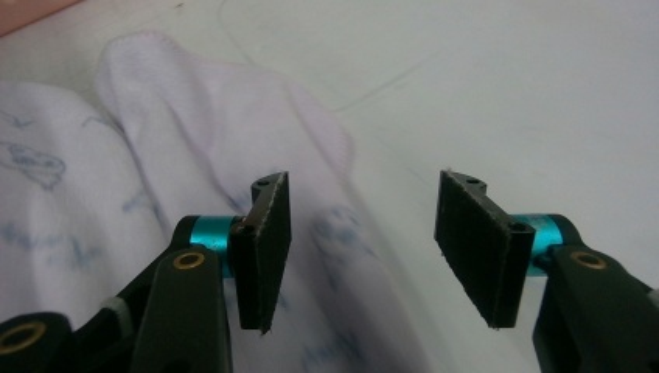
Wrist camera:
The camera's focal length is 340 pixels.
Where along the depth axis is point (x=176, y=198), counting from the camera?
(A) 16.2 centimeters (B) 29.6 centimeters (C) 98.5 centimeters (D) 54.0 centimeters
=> A
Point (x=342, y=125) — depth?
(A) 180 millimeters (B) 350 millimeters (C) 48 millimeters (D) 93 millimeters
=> A
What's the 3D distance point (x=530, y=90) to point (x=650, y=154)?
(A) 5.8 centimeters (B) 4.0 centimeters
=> A
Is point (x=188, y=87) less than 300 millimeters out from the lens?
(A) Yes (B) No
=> A
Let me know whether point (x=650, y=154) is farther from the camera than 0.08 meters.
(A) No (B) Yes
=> B
